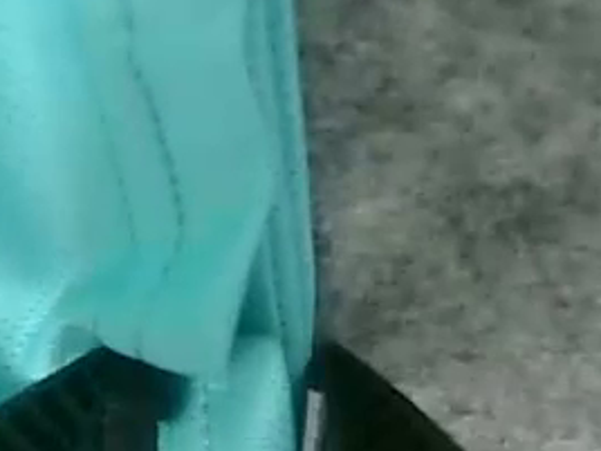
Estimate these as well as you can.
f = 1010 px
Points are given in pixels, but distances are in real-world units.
The Euclidean distance from pixel column 561, row 113 to pixel column 104, row 227 measures 51 millimetres.
Measured from the camera, pixel column 66, row 229 is 113 millimetres away.
The depth of pixel column 532, row 333 is 120 millimetres.
Measured from the camera, pixel column 104, row 227 is 113 millimetres away.
Looking through the camera, pixel column 61, row 427 is about 108 millimetres away.
Pixel column 561, row 113 is at a depth of 105 millimetres.
The camera is separated from pixel column 599, row 167 by 108 millimetres.
The vector from pixel column 66, row 229 to pixel column 568, row 236 has a length of 56 millimetres.
